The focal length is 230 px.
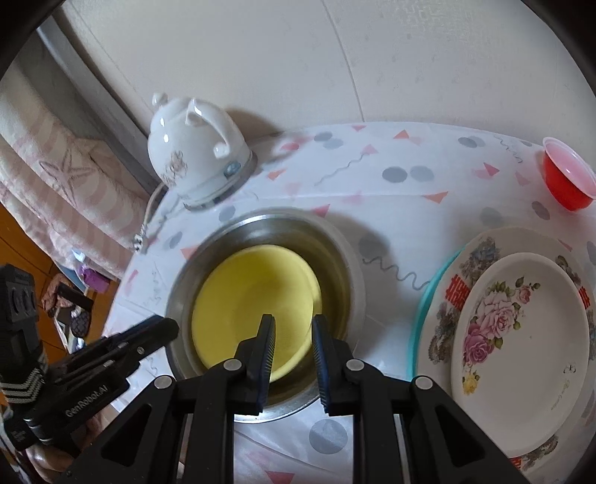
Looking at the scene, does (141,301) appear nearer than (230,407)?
No

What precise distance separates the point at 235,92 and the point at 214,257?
0.310m

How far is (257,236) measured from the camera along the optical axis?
0.691 ft

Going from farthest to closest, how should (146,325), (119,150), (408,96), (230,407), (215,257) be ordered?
1. (119,150)
2. (408,96)
3. (215,257)
4. (146,325)
5. (230,407)

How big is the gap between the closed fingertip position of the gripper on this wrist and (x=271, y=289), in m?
0.073

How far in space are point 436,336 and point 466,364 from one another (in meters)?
0.039

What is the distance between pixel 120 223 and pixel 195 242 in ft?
0.907

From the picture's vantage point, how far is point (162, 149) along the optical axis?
0.258 m

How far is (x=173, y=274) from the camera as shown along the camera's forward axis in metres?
0.290

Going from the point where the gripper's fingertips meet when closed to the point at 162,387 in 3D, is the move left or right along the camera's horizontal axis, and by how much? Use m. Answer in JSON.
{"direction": "left", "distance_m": 0.046}

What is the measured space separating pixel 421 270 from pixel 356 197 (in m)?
0.111

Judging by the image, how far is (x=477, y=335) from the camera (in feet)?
0.389

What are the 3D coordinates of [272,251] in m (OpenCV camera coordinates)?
(-0.016, -0.006, 0.181)

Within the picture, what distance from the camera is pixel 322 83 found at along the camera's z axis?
0.924 feet

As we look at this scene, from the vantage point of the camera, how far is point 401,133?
0.280m

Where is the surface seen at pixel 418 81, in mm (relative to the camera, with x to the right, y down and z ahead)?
(190, -270, 229)

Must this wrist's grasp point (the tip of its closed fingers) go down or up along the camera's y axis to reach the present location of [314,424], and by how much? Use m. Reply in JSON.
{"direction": "down", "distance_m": 0.091}

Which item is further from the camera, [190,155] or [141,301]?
[141,301]

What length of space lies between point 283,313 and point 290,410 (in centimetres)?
8.9

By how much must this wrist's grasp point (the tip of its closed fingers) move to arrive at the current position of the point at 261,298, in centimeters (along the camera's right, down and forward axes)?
(-2.9, -0.2, 7.1)

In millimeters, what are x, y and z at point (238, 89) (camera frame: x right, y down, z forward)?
(-94, -296, 309)

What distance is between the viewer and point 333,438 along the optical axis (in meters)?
0.131

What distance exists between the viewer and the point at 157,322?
0.483ft

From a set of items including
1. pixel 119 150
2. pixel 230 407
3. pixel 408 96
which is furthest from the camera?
pixel 119 150

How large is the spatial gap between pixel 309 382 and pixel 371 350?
0.063m

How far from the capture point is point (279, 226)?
197 millimetres

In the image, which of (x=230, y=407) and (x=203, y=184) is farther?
(x=203, y=184)
